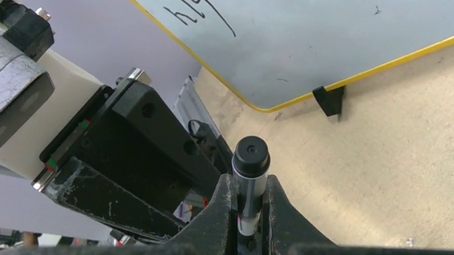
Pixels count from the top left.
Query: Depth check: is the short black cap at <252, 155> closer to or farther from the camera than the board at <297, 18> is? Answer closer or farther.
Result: closer
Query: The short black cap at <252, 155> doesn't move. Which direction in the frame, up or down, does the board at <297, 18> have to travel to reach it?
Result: down
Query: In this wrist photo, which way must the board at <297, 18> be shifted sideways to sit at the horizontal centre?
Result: left
